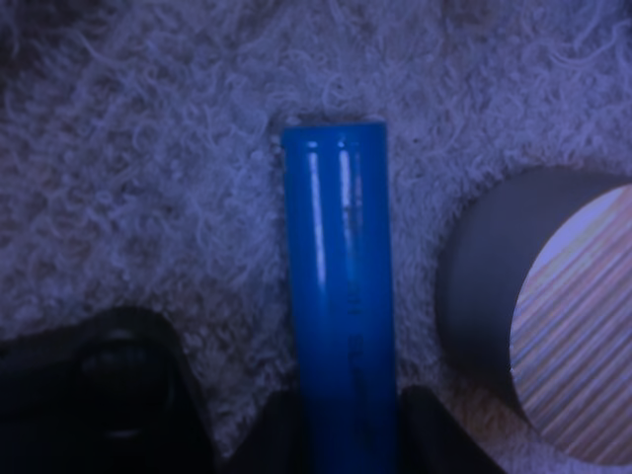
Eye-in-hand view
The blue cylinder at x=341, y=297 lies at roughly 8.1 centimetres from the camera.
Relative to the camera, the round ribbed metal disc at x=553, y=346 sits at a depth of 9.2 centimetres.
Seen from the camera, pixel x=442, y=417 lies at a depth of 7.8 centimetres.
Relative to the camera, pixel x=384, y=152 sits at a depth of 8.3 centimetres.
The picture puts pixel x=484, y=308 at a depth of 9.6 centimetres.
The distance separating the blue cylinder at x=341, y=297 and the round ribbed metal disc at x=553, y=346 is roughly 3.5 centimetres.
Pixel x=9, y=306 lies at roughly 9.4 centimetres from the camera.
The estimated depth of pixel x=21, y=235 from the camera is 9.2 centimetres.
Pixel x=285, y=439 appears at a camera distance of 7.4 centimetres.
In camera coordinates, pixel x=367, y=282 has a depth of 8.2 centimetres.
